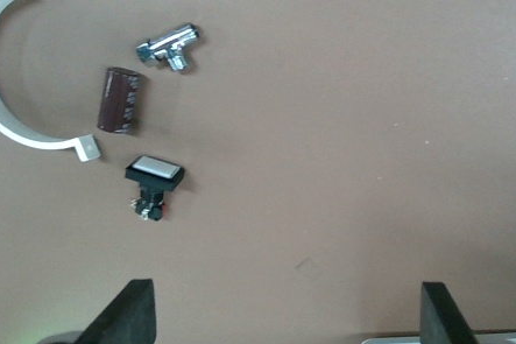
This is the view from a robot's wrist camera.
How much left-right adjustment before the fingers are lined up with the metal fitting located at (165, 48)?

Left: 13.2 cm.

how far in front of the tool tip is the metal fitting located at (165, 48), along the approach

Approximately 27.4 cm.

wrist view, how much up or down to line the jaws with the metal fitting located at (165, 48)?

Up: 12.1 cm.

